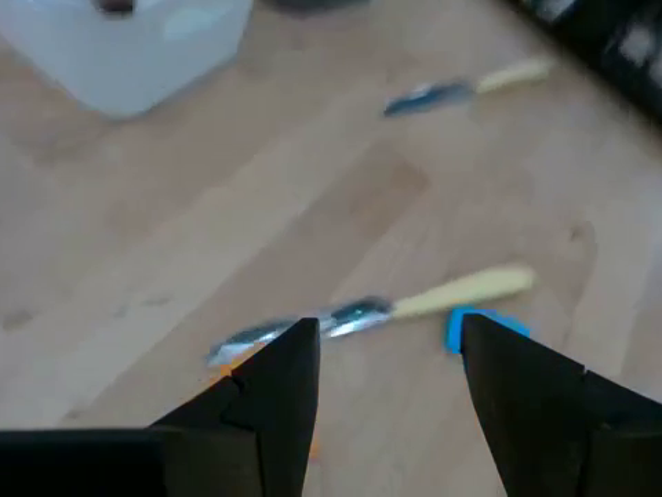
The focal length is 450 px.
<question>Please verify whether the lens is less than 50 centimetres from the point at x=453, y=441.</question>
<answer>yes</answer>
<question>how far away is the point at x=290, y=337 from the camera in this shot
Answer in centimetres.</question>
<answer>approximately 9.2 centimetres</answer>
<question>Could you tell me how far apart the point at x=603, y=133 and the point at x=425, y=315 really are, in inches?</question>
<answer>approximately 12.0 inches</answer>
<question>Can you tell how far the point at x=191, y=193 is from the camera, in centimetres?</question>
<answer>approximately 25.9 centimetres</answer>
